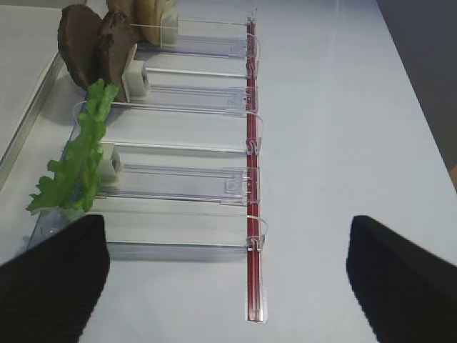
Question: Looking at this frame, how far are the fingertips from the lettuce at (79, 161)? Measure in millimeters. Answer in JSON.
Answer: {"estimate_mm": 155}

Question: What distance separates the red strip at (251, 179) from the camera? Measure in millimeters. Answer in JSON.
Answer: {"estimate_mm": 338}

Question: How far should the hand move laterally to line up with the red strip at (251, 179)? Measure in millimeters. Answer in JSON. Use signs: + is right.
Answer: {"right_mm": 22}

